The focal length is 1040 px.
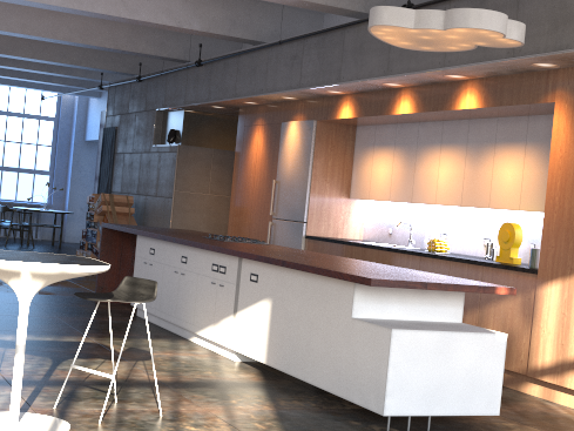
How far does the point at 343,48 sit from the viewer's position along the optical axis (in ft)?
36.2

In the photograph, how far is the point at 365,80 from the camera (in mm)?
10499

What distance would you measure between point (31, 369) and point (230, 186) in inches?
340

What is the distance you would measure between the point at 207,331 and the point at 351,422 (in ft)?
9.55

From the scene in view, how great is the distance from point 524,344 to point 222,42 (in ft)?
30.0

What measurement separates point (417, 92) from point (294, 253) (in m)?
2.41

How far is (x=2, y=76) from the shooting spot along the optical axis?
21656 mm

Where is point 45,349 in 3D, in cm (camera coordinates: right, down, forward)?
(-199, 110, 864)

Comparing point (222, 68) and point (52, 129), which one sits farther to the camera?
point (52, 129)

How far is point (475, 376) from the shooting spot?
267 inches

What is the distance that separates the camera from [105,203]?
1652 centimetres

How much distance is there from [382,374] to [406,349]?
222mm

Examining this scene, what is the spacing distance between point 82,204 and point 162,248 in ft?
49.9

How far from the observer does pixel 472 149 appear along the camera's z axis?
10.5 meters

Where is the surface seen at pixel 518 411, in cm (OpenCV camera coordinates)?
(174, 147, 772)

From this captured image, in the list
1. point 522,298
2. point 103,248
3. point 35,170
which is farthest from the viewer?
point 35,170

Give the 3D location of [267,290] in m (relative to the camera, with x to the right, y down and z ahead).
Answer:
(-0.16, 0.60, 8.30)

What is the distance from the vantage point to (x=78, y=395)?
686 cm

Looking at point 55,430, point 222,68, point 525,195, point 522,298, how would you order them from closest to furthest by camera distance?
point 55,430
point 522,298
point 525,195
point 222,68

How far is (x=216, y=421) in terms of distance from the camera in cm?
644

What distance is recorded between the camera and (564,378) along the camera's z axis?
26.6 ft

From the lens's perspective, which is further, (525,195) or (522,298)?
(525,195)

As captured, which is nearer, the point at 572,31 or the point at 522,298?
the point at 572,31
